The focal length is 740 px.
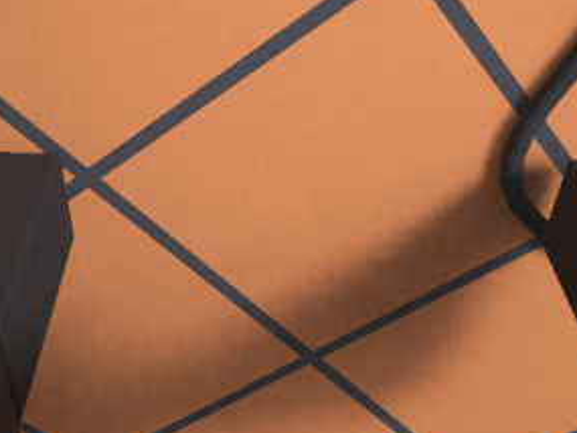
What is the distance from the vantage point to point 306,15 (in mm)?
98

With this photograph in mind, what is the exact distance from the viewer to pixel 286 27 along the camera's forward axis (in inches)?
3.88

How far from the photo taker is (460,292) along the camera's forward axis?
0.452ft

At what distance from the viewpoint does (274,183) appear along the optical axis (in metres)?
0.117

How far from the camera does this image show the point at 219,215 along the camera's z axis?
0.121 m

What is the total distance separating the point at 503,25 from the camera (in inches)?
3.96

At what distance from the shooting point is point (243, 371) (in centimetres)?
15.0
